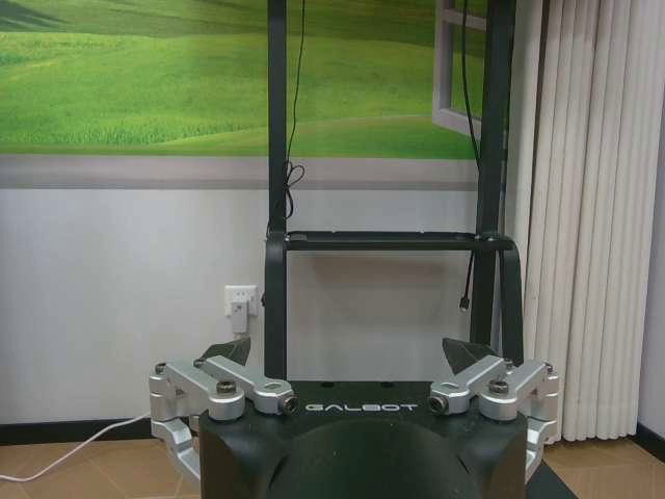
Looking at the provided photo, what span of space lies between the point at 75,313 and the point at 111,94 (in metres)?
0.564

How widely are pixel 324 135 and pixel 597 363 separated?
92.6cm

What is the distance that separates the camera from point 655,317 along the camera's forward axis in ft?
3.449

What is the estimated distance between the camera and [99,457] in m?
1.023

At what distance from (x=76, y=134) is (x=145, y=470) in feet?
2.751

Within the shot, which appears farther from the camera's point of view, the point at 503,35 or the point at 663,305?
the point at 663,305

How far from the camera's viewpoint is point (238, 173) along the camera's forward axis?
1040 mm

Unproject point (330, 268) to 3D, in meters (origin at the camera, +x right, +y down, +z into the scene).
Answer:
(0.009, 0.042, 1.100)

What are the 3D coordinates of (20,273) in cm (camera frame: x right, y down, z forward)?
(-77.8, 5.3, 102.1)

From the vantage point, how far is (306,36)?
1.009 meters

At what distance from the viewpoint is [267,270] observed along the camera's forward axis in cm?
84.5

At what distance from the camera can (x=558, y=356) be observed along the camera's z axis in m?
1.042

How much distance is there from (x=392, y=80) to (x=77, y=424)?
1234mm

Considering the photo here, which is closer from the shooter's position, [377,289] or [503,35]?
[503,35]

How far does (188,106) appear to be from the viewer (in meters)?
1.005

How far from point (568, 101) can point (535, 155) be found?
14.2 cm

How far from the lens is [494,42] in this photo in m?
0.932

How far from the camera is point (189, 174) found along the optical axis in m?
1.028

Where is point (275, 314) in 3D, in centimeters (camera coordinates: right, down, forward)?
(-10.6, 12.6, 83.7)

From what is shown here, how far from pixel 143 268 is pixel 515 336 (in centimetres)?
90.8
